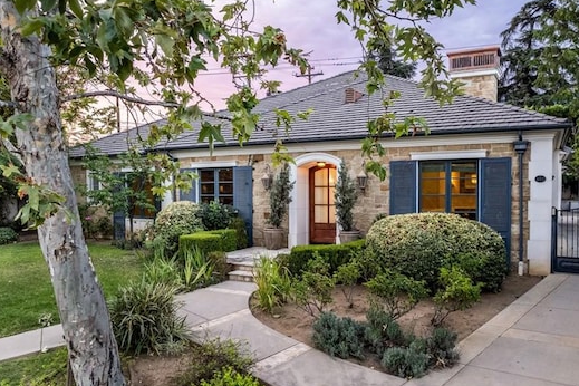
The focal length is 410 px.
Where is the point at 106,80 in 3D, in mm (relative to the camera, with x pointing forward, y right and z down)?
(3925, -1680, -1028)

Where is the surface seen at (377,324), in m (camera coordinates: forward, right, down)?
(4.96, 1.08, 1.61)

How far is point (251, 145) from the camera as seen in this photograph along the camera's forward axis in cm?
1155

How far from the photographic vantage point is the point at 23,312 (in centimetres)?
648

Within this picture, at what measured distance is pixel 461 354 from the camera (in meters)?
4.58

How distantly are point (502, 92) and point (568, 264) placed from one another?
81.4 ft

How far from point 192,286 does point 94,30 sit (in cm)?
681

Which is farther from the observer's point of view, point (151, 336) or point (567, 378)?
point (151, 336)

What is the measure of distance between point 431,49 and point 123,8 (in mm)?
2762

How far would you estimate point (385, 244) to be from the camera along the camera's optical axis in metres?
7.64

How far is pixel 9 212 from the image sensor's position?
52.8 ft

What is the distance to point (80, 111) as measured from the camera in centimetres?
1406

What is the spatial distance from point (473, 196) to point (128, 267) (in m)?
8.03

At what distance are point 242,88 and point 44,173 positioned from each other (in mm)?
1458

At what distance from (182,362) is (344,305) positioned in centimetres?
312

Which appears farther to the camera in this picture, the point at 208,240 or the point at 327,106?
the point at 327,106

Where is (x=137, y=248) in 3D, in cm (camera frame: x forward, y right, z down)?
(1248, -452, 166)

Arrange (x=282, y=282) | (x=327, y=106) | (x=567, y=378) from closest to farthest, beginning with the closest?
(x=567, y=378) < (x=282, y=282) < (x=327, y=106)

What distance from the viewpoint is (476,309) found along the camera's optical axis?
21.0 feet

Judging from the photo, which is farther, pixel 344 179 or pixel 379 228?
pixel 344 179

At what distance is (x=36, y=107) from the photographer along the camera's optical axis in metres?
2.72

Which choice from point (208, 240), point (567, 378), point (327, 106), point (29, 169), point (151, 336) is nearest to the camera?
point (29, 169)

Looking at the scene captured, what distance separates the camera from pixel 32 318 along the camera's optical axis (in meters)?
6.24
